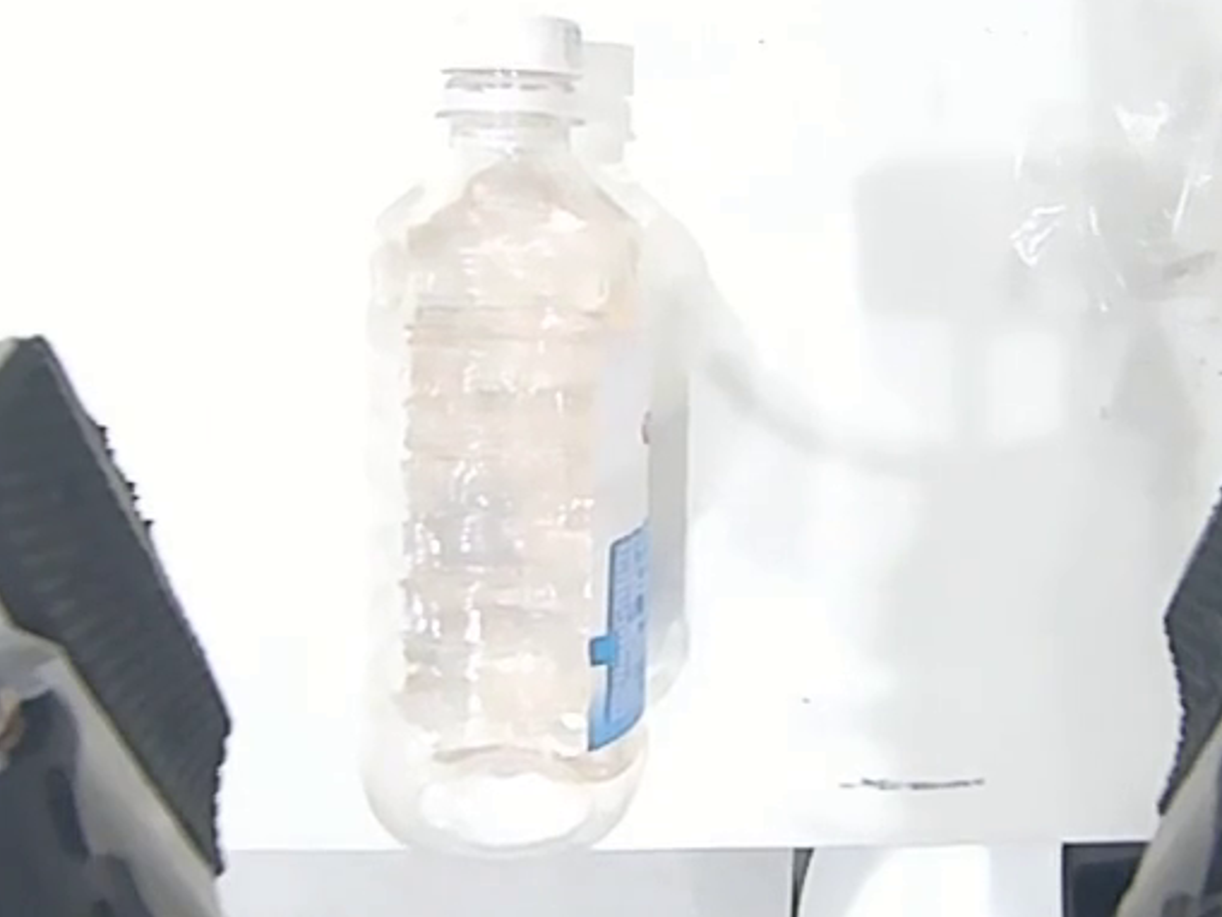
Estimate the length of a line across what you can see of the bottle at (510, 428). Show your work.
Actual size ≈ 17.3 cm
Edge pixels: (504, 848), (516, 23)
Size in the image = √((516 − 504)² + (848 − 23)²) = 825 px
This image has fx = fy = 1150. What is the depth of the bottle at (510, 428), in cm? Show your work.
Distance = focal length × actual size ÷ size in the image = 1150 × 17.3 ÷ 825 = 24.1 cm
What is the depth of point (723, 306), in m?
0.283
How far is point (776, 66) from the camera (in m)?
0.270
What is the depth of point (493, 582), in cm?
24.6
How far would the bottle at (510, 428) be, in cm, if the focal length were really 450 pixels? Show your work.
Distance = focal length × actual size ÷ size in the image = 450 × 17.3 ÷ 825 = 9.4 cm
